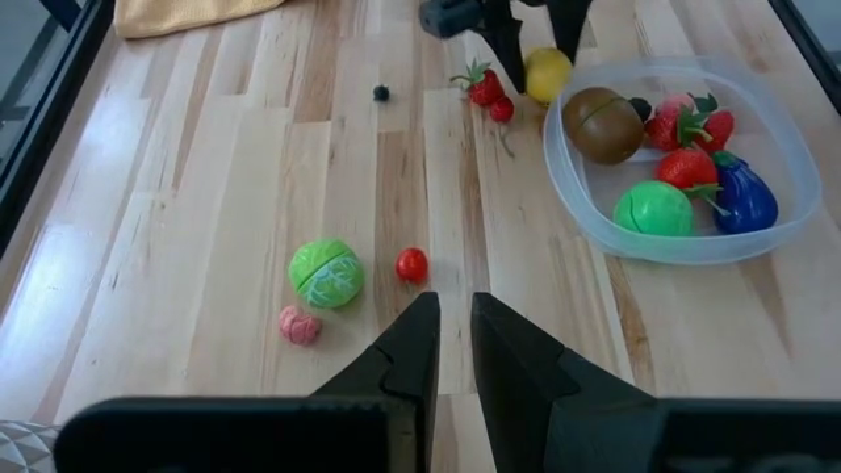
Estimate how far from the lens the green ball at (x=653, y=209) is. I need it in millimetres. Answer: 278 mm.
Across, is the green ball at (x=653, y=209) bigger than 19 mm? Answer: yes
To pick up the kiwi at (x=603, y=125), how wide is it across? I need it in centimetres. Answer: Maybe 5.9 cm.
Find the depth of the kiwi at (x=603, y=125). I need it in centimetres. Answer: Its depth is about 31.4 cm.
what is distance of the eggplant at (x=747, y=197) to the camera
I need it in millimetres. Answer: It's about 292 mm away.
